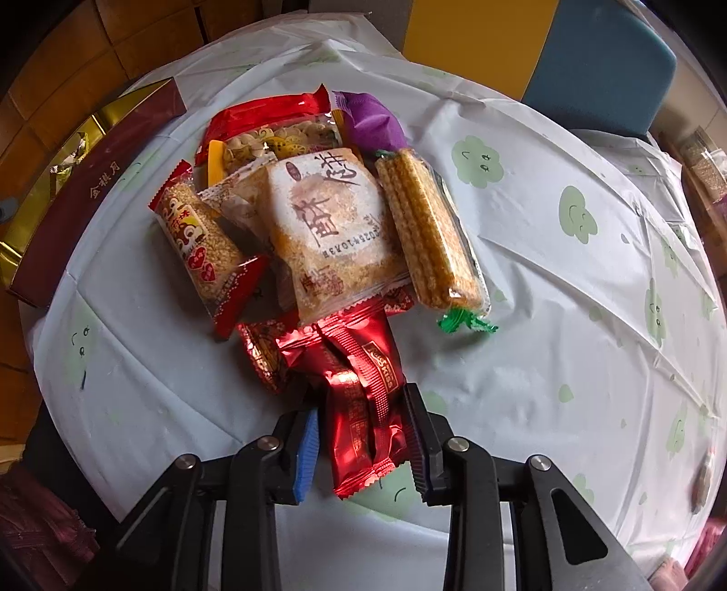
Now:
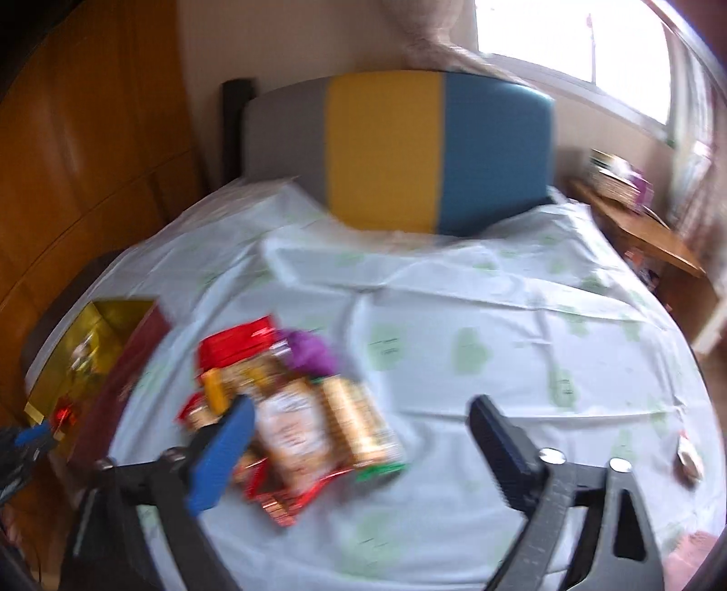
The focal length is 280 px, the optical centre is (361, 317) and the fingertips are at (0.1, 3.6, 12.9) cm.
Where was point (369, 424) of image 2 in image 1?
[456, 236]
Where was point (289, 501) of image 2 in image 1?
[284, 345]
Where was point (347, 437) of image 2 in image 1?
[420, 243]
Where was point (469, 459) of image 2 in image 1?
[565, 352]
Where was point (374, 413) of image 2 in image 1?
[459, 228]
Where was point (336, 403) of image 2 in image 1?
[407, 184]
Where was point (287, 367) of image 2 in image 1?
[335, 137]
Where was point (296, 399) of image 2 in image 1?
[338, 167]
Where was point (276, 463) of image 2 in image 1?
[285, 261]
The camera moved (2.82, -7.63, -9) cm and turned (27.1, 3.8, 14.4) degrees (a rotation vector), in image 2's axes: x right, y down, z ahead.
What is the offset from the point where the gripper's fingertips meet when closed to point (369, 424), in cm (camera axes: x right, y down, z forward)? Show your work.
Same point in image 1: (456, 236)
Lens distortion: too large to triangulate
Depth by eye ~ 22.3 cm
Right of the camera ~ 0.7 cm
Down from the camera ~ 9.0 cm
From the fingertips = (right, down, depth) - fingertips = (0.7, 9.0, 22.3) - (0.1, 3.6, 12.9) = (0.6, 5.4, 9.4) cm
If I closed now, would that point be between the fingertips? no
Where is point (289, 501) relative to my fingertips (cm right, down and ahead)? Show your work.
Same point in image 1: (284, 345)
Lens distortion: too large to triangulate
Depth by eye ~ 18.5 cm
Right of the camera ~ -5.8 cm
Down from the camera ~ 14.9 cm
From the fingertips = (right, down, depth) - fingertips = (-5.8, 14.9, 18.5) - (0.1, 3.6, 12.9) = (-5.9, 11.3, 5.6) cm
If I closed now, would that point be between the fingertips? no
